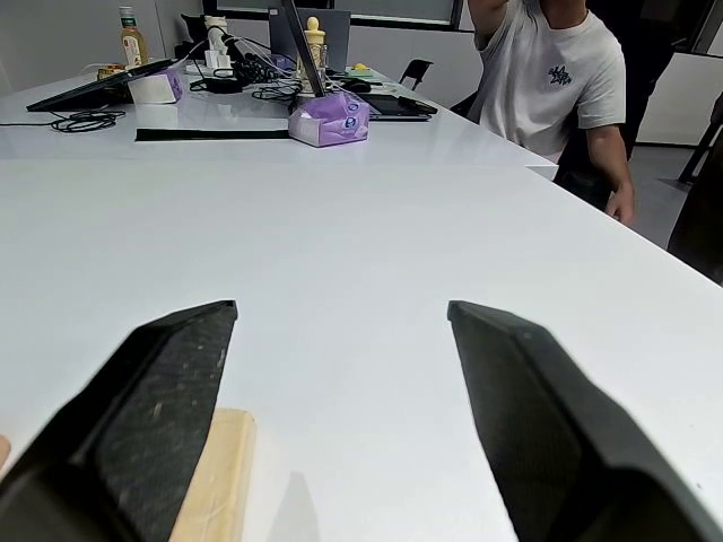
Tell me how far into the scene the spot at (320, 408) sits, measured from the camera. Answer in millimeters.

181

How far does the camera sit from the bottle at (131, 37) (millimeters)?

921

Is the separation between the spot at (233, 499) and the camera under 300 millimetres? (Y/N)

Y.

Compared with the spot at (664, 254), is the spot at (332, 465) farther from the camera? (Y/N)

N.

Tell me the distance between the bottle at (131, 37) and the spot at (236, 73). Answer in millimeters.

290

